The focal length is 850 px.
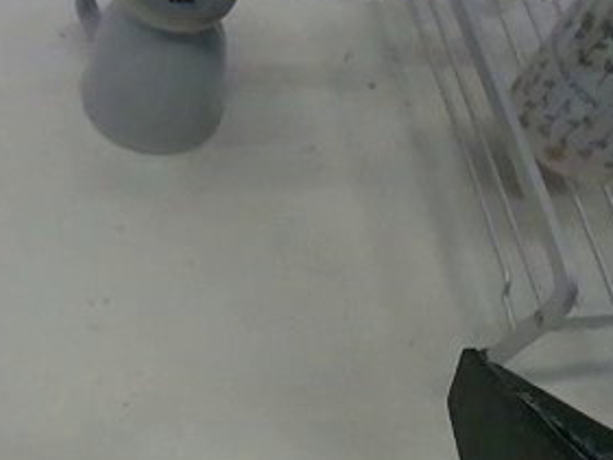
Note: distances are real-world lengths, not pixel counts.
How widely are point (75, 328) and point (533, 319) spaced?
233 millimetres

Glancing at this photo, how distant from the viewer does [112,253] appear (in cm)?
45.9

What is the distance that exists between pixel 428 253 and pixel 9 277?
0.791 feet

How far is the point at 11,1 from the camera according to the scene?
1.738 feet

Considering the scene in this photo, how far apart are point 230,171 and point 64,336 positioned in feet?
0.470

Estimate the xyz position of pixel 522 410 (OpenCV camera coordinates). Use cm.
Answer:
(3.0, 2.6, 12.1)

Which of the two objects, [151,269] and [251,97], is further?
[251,97]

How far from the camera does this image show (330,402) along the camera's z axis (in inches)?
17.65

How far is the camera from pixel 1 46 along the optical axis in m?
0.510

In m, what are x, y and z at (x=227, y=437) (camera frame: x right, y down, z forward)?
(-0.040, 0.105, 0.424)

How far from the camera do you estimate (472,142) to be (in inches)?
22.39

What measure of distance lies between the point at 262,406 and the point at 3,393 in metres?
0.131

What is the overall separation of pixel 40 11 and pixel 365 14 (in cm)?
22.0

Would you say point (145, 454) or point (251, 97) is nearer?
point (145, 454)

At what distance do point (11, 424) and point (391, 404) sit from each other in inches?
7.76

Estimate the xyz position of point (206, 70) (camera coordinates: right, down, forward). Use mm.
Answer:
(-56, -87, 470)

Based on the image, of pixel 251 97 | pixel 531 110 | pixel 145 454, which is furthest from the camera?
pixel 251 97

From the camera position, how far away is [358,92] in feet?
1.854

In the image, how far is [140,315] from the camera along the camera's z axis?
17.52 inches

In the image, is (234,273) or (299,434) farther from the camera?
(234,273)

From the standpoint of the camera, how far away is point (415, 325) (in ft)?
1.596

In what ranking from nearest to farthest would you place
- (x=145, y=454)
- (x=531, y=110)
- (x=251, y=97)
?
1. (x=145, y=454)
2. (x=531, y=110)
3. (x=251, y=97)

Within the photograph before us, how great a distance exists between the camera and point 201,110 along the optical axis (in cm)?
49.0
